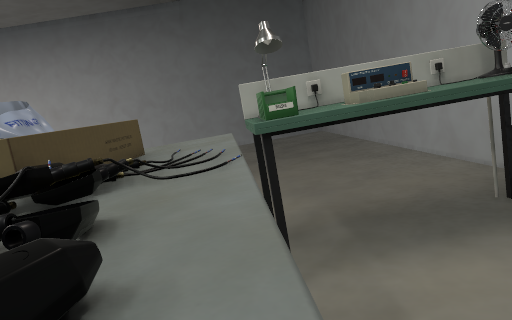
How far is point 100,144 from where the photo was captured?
31.41 inches

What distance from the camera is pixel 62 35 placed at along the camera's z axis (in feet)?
25.859

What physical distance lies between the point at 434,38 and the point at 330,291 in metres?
2.997

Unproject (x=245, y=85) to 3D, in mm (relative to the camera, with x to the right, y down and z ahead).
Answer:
(-59, -419, 2166)

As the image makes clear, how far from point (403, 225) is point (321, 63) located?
587.2cm

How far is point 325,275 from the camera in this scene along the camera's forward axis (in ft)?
5.912

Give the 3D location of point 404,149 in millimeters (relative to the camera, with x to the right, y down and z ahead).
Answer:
(1780, -126, 4617)

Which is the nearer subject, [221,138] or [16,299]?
[16,299]

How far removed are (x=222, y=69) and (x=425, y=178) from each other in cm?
589.0

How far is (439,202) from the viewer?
8.308 feet

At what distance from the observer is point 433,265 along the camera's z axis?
171.9 cm

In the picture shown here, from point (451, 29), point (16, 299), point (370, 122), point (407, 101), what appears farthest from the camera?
point (370, 122)

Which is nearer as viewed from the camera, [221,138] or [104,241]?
[104,241]

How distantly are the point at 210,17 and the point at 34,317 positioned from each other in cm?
856.1

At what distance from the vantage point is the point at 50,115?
8.061 metres

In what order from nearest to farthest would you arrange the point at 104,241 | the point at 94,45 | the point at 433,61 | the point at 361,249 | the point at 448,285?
the point at 104,241 < the point at 448,285 < the point at 361,249 < the point at 433,61 < the point at 94,45

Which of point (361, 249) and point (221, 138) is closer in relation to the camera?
point (221, 138)

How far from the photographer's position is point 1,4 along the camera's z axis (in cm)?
649.1

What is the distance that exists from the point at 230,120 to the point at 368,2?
4.148 metres

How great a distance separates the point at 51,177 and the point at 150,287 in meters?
0.363

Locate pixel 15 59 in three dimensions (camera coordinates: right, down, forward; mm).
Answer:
(-4907, -2050, 7860)

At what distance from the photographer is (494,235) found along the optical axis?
191.0 centimetres

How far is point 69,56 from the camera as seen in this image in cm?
794.6
